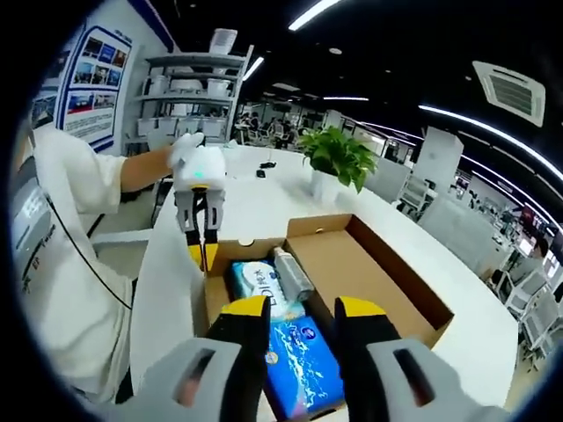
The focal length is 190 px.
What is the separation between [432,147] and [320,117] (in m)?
3.404

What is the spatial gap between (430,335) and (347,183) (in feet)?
2.055

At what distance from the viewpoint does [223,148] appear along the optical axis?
1392 millimetres

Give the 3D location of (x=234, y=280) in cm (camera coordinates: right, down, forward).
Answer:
(-10.3, 11.1, 28.5)

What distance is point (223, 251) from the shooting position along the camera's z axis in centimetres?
30.3

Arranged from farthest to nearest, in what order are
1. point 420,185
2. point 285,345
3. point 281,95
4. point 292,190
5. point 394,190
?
point 281,95
point 420,185
point 394,190
point 292,190
point 285,345

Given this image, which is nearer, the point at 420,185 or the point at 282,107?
the point at 420,185

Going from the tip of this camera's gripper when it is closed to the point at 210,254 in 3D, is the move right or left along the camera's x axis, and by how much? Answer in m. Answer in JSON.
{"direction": "left", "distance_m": 0.143}

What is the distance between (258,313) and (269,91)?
598.4cm

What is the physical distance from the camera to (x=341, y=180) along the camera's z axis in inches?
28.58

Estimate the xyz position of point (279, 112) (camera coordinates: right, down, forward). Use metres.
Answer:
(-0.507, -3.097, 5.024)

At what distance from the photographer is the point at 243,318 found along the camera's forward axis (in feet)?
0.253

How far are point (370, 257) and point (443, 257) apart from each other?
608 mm

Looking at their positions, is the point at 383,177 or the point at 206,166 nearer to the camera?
the point at 206,166

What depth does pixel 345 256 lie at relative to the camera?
1.082 feet

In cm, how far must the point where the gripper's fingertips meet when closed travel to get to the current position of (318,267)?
17.1

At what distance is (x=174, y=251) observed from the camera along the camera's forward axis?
1.140 ft

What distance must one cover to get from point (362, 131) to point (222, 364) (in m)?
5.641

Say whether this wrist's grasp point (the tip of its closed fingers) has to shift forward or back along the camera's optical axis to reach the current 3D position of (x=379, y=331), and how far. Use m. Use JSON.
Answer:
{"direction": "back", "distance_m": 0.068}

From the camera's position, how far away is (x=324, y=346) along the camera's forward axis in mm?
198

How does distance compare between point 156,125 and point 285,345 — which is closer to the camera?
point 285,345

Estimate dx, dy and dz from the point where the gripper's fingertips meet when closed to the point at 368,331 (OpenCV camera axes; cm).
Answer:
(1.8, -0.7, -6.7)

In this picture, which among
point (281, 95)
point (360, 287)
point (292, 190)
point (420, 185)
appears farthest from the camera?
point (281, 95)

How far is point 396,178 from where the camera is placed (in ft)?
5.563

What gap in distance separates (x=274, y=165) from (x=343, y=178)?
1.856 ft

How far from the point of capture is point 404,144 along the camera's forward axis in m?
4.408

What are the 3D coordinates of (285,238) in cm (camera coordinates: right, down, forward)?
(-2.0, 4.5, 34.7)
